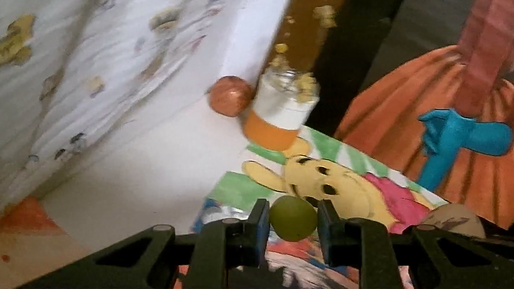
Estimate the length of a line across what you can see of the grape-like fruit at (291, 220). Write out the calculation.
Real size ≈ 2.2 cm
Edge pixels: (282, 239), (302, 198)
Apparent size = √((302 - 282)² + (239 - 198)²) = 46 px
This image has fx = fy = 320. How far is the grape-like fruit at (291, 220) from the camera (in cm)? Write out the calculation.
Depth = focal length × real size / apparent size = 320 × 2.2 / 46 = 15.3 cm
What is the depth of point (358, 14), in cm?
65.5
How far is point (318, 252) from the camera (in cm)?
30.9
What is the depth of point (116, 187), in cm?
27.9
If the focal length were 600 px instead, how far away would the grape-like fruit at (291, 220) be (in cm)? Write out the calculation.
Depth = focal length × real size / apparent size = 600 × 2.2 / 46 = 28.7 cm
